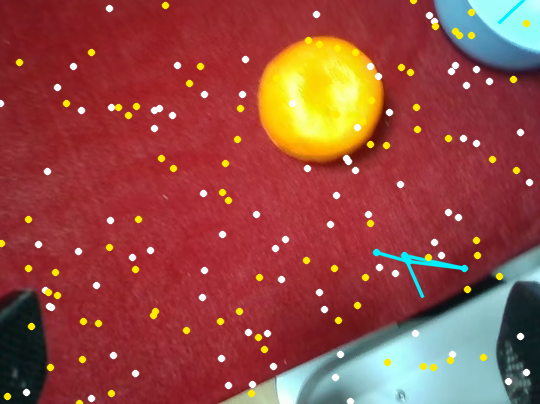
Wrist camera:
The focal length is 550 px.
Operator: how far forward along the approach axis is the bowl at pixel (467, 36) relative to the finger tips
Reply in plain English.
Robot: 25.6 centimeters from the fingertips.
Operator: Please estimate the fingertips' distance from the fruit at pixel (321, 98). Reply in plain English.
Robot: My estimate: 20.4 centimeters.
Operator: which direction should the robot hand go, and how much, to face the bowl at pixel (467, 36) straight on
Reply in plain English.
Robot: 13.2 centimeters right and 2.7 centimeters up, then it's aligned.
